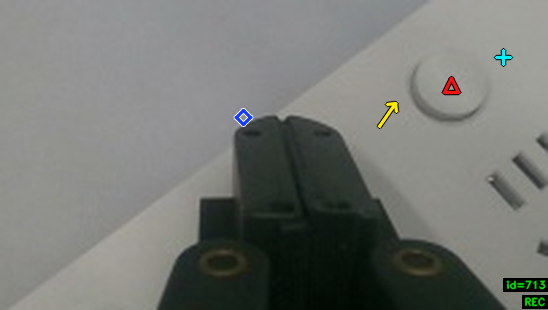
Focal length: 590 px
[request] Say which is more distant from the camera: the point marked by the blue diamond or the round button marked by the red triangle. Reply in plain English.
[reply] the point marked by the blue diamond
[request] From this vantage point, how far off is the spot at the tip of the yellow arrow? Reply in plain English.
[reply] Approximately 118 mm.
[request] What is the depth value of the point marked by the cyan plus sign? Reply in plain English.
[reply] I'd estimate 122 mm.
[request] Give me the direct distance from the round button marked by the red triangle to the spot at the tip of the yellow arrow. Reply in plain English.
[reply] That's roughly 11 mm.
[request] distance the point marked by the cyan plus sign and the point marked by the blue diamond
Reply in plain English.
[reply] They're about 61 mm apart.
